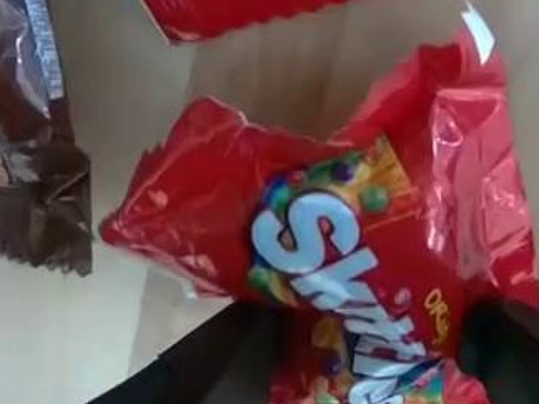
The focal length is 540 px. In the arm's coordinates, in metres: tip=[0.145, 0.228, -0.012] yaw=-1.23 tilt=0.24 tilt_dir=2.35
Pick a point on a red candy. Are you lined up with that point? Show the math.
Red candy: pixel (365, 230)
Spot straight below the gripper: (390, 321)
Error right in the image: about -0.002 m
Error up in the image: about 0.030 m
Image right, in the arm's axes = (cos(yaw), sin(yaw)) = (cos(-1.23), sin(-1.23)) = (0.334, -0.942)
Image up, in the arm's axes = (-sin(yaw), cos(yaw)) = (0.942, 0.334)
Move = error right * image right + error up * image up = -0.002 * (0.334, -0.942) + 0.030 * (0.942, 0.334) = (0.028, 0.012) m
New position = tip + move = (0.145, 0.228) + (0.028, 0.012) = (0.173, 0.240) m
Length of the move = sqrt(0.028^2 + 0.012^2) = 0.030 m
Lined up (within 0.02 m)? 0.030 >= 0.02, so no
